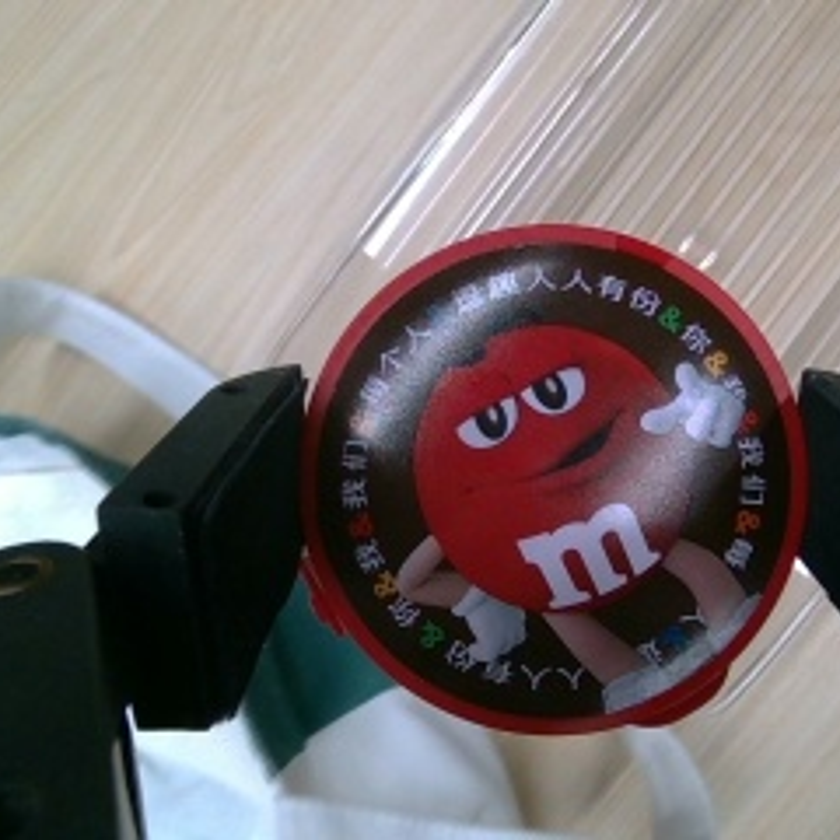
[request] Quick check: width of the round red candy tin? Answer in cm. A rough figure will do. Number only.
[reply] 6
